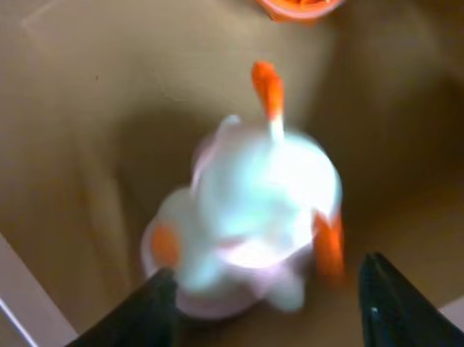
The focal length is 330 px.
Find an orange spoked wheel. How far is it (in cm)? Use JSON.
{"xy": [294, 3], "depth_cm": 15.1}
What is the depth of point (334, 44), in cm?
17.2
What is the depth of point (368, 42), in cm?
17.2
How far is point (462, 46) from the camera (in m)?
0.167
